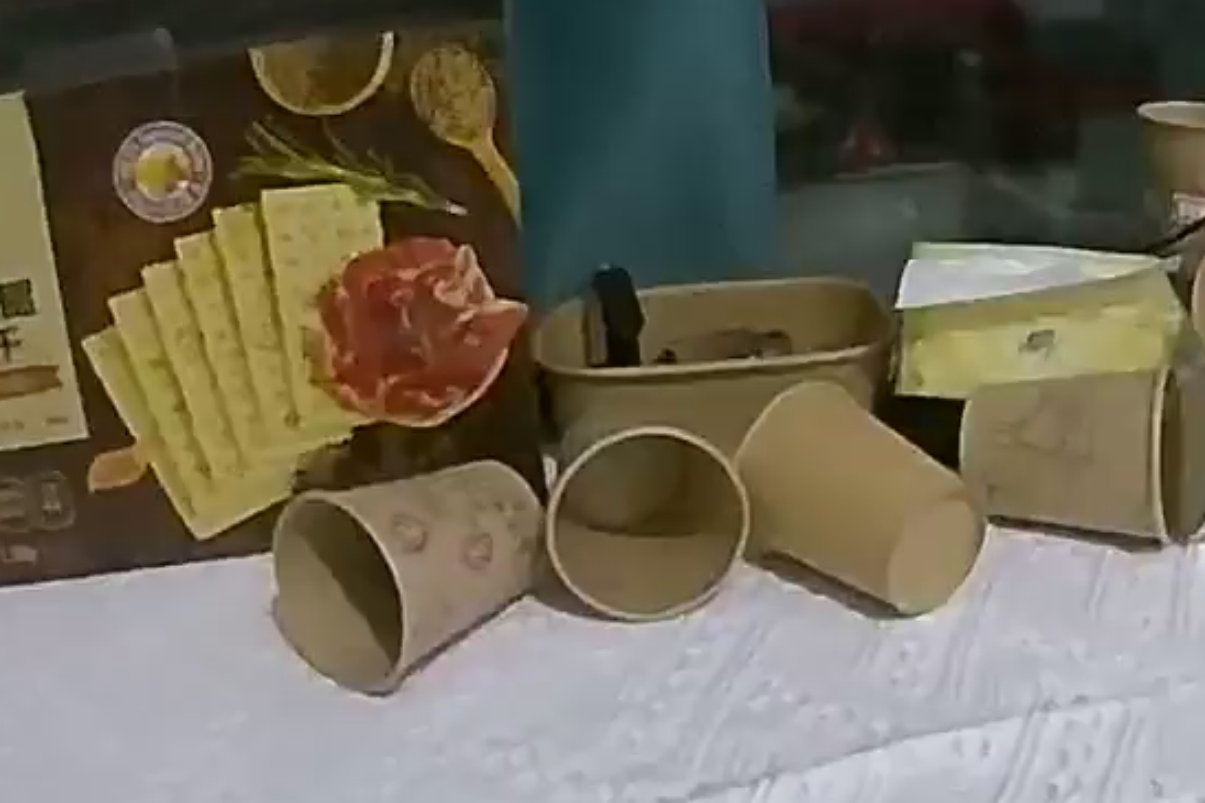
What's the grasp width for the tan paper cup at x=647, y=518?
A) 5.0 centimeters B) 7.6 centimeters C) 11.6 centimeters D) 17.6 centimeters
B) 7.6 centimeters

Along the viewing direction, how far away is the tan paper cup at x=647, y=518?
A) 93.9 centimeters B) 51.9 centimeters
B) 51.9 centimeters

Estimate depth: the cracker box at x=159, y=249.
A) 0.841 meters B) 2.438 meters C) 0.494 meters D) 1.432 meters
C) 0.494 meters

